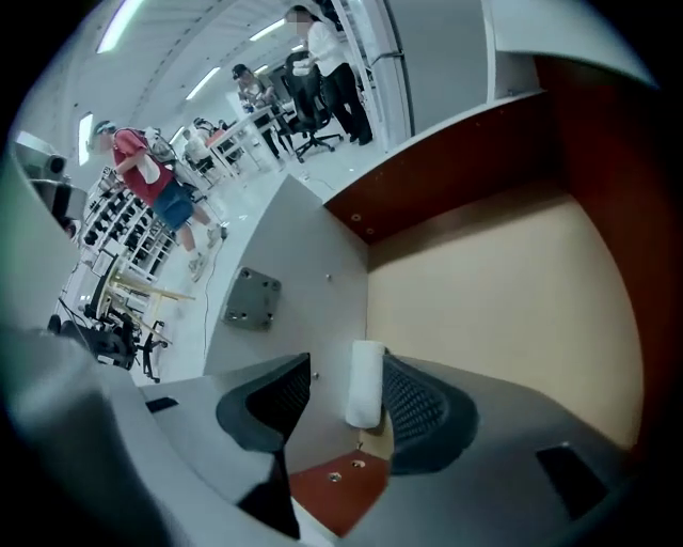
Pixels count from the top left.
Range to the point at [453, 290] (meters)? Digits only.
0.154

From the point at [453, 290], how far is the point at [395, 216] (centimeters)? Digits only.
12.1

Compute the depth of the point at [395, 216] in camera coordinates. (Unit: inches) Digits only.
8.2

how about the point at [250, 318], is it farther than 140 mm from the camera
no

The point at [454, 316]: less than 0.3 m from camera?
yes

